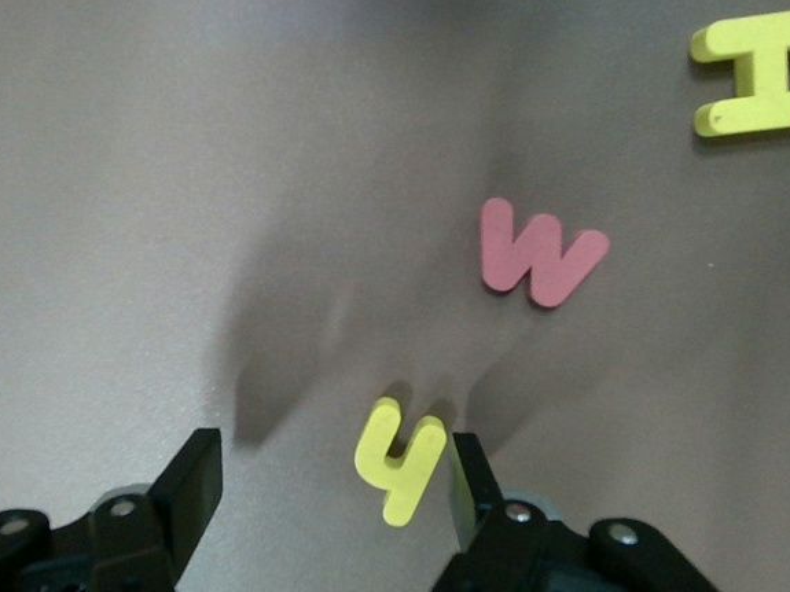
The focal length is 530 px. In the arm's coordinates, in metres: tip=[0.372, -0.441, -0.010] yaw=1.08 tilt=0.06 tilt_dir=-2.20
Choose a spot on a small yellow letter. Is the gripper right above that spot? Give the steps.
Small yellow letter: at (405, 474)
Spot straight below the gripper: (334, 469)
Gap right in the picture ≈ 0.022 m
Gap up in the picture ≈ 0.003 m
Picture right, in the arm's axes = (cos(yaw), sin(yaw)) = (cos(1.08), sin(1.08)) = (0.471, 0.882)
Picture up, in the arm's axes = (-sin(yaw), cos(yaw)) = (-0.882, 0.471)
Move = gap right * picture right + gap up * picture up = 0.022 * (0.471, 0.882) + 0.003 * (-0.882, 0.471) = (0.008, 0.021) m
New position = tip + move = (0.372, -0.441) + (0.008, 0.021) = (0.380, -0.420) m
Length of the move = sqrt(0.008^2 + 0.021^2) = 0.022 m
Lined up (within 0.02 m)? 0.022 >= 0.02, so no
